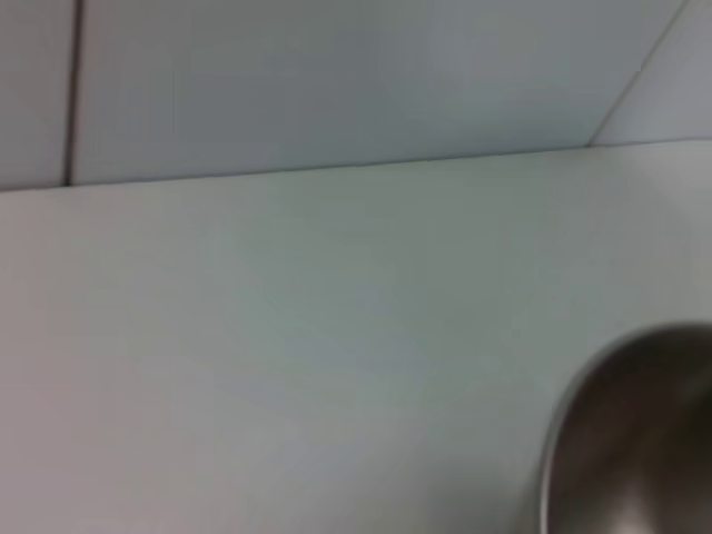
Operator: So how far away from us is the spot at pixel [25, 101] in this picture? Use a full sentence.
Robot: In camera coordinates, the spot at pixel [25, 101] has a depth of 30.4 cm.
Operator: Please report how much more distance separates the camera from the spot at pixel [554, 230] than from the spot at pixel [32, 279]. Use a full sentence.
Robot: Depth-wise, the spot at pixel [554, 230] exceeds the spot at pixel [32, 279] by 13.5 cm.
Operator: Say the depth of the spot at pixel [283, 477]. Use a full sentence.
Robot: Seen from the camera, the spot at pixel [283, 477] lies at a depth of 26.6 cm.
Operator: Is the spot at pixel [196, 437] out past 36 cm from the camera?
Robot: no
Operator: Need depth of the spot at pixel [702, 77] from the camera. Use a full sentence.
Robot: Relative to the camera, the spot at pixel [702, 77] sits at a depth of 53.8 cm.
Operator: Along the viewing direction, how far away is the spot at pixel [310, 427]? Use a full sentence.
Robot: The distance from the camera to the spot at pixel [310, 427] comes out to 28.4 cm.
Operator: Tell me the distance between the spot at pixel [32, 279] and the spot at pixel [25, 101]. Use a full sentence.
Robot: The straight-line distance between the spot at pixel [32, 279] and the spot at pixel [25, 101] is 7.9 cm.
